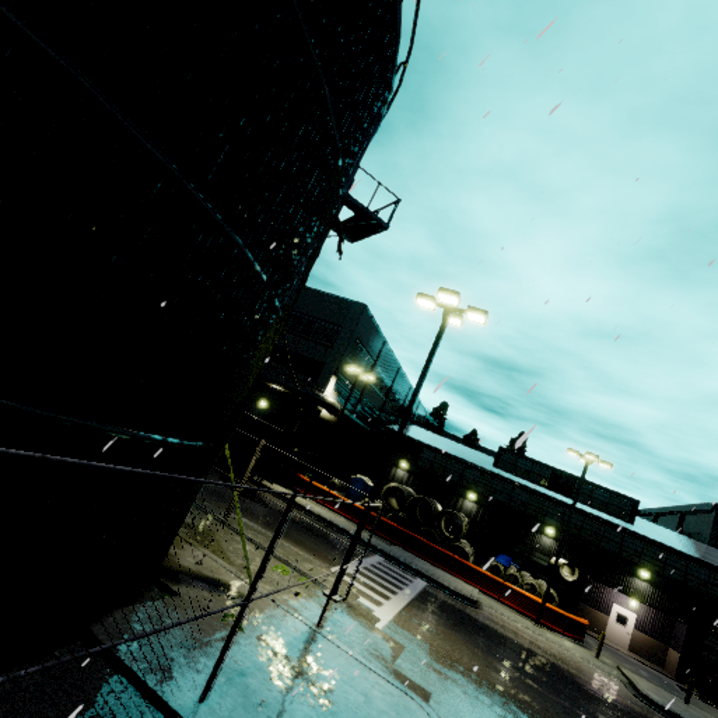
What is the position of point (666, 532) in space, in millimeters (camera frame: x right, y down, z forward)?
(26216, 14805, 41455)

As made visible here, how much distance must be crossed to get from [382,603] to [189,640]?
10235 millimetres

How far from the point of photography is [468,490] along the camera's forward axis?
38.2 m

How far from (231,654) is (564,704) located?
12810mm

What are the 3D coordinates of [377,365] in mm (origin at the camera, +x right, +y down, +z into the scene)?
(1579, 621, 42591)

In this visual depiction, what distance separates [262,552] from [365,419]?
31.0m

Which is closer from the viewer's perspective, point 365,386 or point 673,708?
point 673,708

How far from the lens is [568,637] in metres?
26.8

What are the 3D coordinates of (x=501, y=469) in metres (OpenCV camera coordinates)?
(12.37, 9.65, 41.01)

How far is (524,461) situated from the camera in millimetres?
40933

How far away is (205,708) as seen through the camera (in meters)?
6.06

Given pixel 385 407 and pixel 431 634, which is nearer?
pixel 431 634

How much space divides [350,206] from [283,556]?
1190cm

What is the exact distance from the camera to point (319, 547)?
19880mm

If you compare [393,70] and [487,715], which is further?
[487,715]

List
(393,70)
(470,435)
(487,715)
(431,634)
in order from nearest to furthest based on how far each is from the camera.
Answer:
(393,70) < (487,715) < (431,634) < (470,435)

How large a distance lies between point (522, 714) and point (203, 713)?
33.4 feet

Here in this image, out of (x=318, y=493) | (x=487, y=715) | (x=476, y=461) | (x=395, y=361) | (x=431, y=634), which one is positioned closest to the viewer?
(x=487, y=715)

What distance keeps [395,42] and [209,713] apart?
12.1 meters

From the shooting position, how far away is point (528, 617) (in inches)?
1071

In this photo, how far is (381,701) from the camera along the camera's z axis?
28.6 ft

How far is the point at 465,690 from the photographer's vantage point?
12.1m

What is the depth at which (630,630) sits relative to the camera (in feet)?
114
